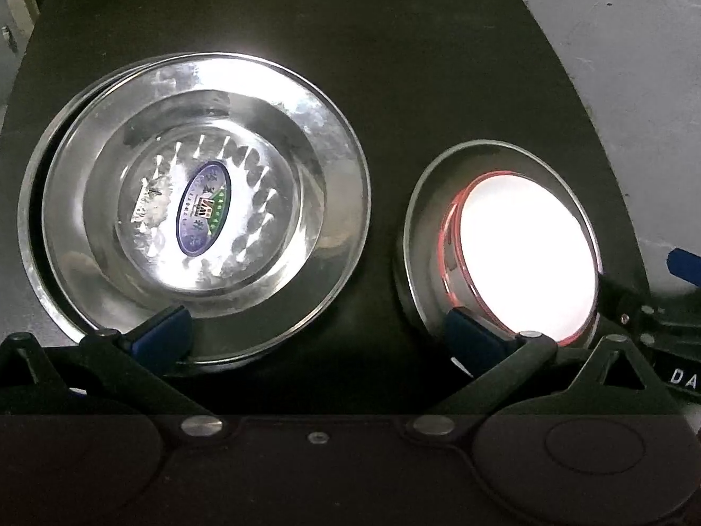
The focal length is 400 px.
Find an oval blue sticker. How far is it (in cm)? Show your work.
Location: (201, 210)
Edges: (180, 202), (227, 215)
Apparent size = √((227 − 180)² + (215 − 202)²) = 49 px
Physical size ≈ 2.5 cm
Depth = focal length × physical size ÷ apparent size = 400 × 2.5 ÷ 49 = 20.4 cm
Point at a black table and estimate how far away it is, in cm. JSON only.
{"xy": [292, 9], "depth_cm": 26.9}
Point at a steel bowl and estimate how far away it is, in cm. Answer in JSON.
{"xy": [425, 190], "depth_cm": 16.9}
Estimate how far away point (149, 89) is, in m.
0.19
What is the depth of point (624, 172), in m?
0.28
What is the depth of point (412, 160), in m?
0.24
